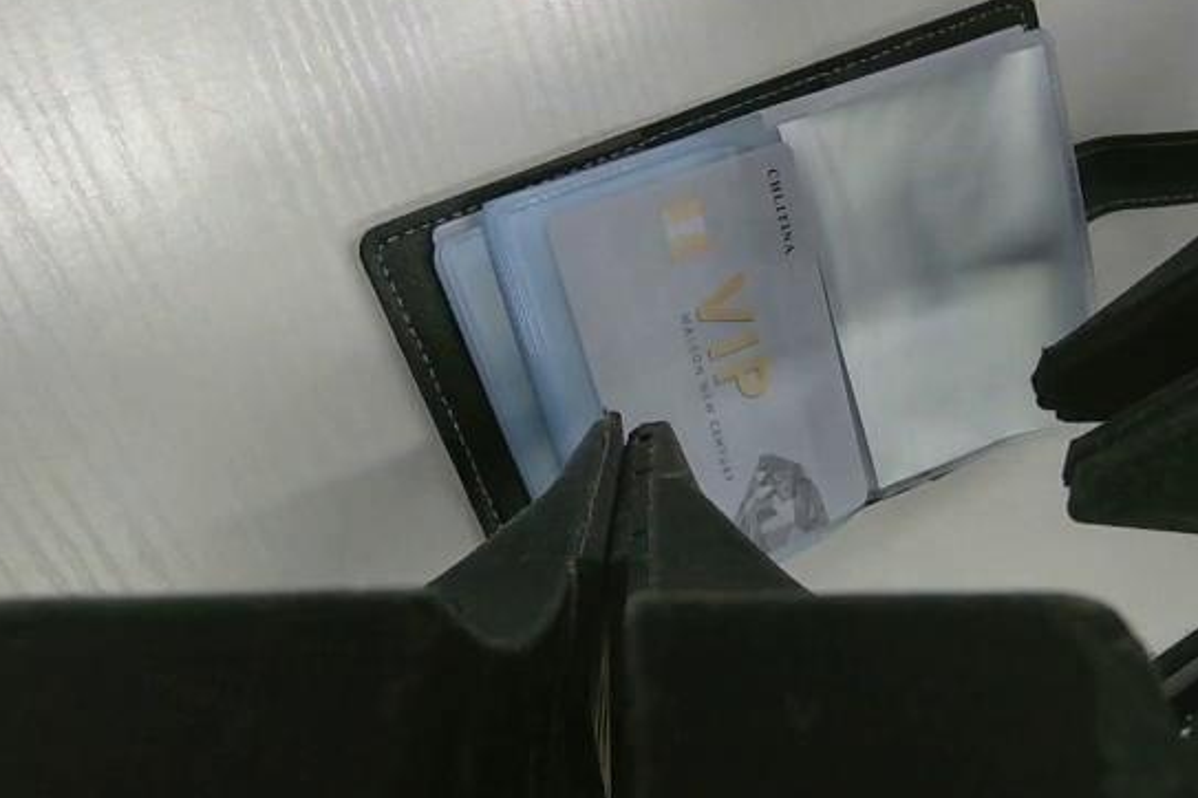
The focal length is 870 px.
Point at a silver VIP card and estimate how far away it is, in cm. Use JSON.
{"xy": [693, 283], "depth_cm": 17.5}
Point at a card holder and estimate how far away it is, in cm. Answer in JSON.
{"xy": [1152, 168], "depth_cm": 21.7}
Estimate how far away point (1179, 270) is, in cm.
13.8
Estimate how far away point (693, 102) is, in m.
0.18
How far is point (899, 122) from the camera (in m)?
0.18
